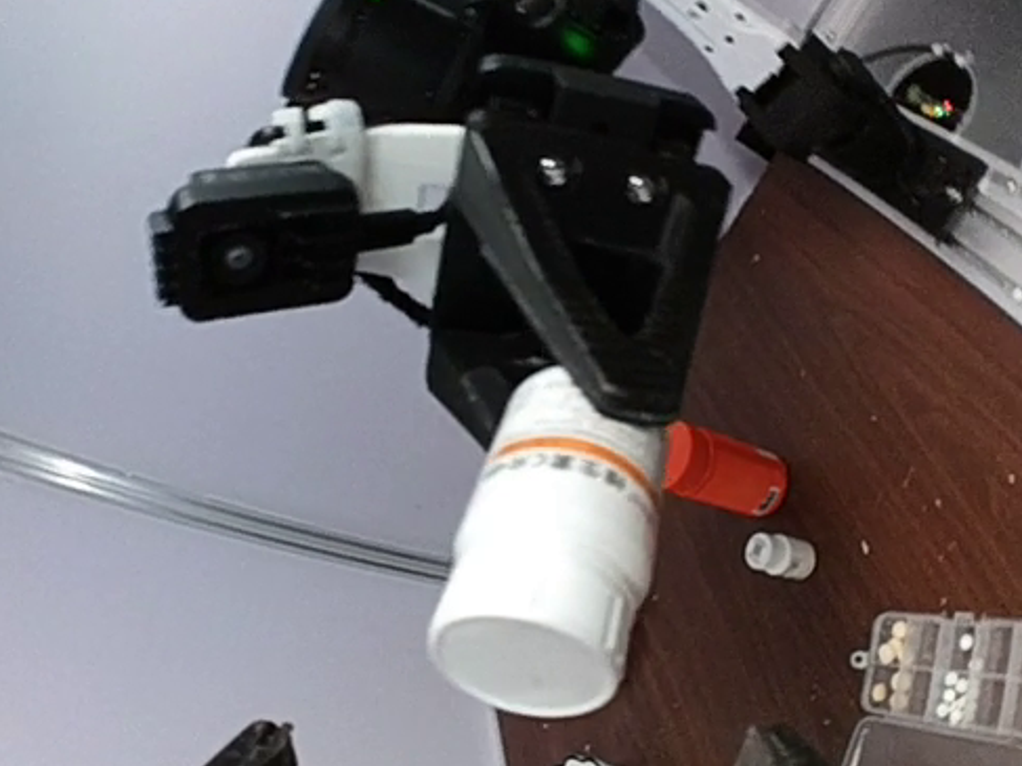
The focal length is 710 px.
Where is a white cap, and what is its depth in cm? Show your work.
Location: (527, 632)
Edge pixels: (436, 614), (626, 651)
Apparent span = sqrt((626 - 436)**2 + (651 - 614)**2) = 194 px
Real span ~ 2.8 cm
Distance = focal length * real span / apparent span = 710 * 2.8 / 194 = 10.2 cm
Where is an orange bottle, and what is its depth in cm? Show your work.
Location: (714, 469)
Edge pixels: (714, 504), (734, 440)
Apparent span = sqrt((734 - 714)**2 + (504 - 440)**2) = 67 px
Real span ~ 5.0 cm
Distance = focal length * real span / apparent span = 710 * 5.0 / 67 = 53.0 cm
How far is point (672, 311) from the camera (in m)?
0.137
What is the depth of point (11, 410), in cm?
75.6
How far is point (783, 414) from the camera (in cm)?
55.6
